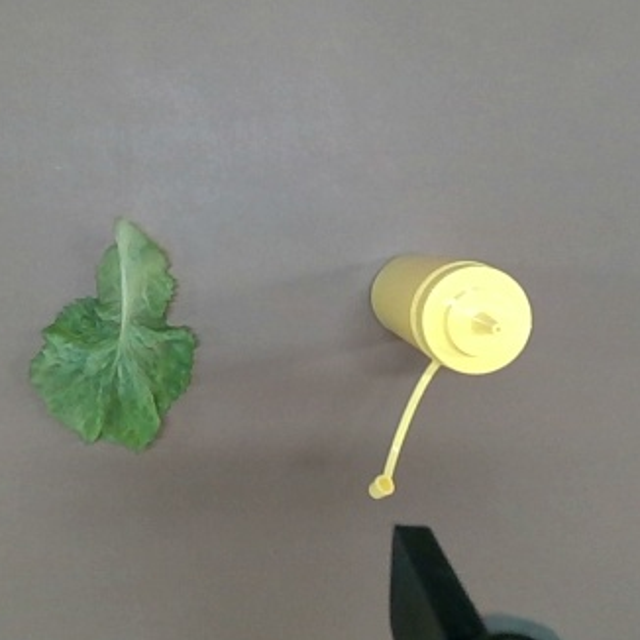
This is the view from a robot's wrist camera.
If I tell you to grab whichever is farther right in the image, which do you take, the yellow squeeze bottle @ [462, 313] or the green lettuce leaf?
the yellow squeeze bottle
If someone who confuses left with right were asked to point at the object on the left here, which would they point at, the green lettuce leaf or the yellow squeeze bottle @ [462, 313]?
the yellow squeeze bottle
